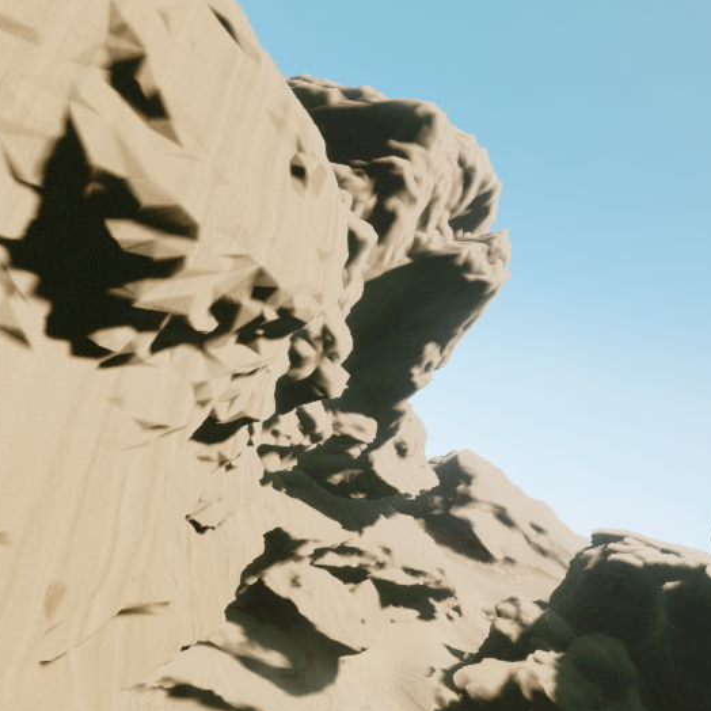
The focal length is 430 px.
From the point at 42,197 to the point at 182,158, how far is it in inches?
128

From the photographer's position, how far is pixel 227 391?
13.4 m

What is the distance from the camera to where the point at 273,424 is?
28.0 meters

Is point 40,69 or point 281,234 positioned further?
point 281,234

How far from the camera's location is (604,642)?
109 ft

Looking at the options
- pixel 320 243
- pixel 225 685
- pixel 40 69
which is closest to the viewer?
pixel 40 69

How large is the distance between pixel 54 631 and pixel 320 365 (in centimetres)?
1787

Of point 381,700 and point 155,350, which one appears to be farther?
point 381,700

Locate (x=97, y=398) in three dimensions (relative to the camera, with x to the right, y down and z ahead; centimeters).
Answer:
(-568, 95, 957)

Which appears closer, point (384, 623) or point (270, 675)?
point (270, 675)

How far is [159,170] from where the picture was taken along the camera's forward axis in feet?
32.9

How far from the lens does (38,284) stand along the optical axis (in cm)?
875

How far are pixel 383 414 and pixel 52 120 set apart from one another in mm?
41345

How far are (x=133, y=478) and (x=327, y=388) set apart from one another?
15.0m

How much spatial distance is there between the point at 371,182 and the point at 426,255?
1016 cm

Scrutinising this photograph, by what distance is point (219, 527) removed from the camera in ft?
69.5

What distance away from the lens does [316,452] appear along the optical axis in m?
45.5

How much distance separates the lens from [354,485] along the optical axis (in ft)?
157

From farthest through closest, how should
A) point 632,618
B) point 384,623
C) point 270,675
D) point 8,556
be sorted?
point 384,623, point 632,618, point 270,675, point 8,556

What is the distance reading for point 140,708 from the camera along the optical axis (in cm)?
2474

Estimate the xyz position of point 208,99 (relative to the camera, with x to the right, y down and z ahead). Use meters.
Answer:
(-3.81, -6.62, 11.48)

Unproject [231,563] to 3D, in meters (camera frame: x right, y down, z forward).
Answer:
(-5.02, 8.43, 17.36)

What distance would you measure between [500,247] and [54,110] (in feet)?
129
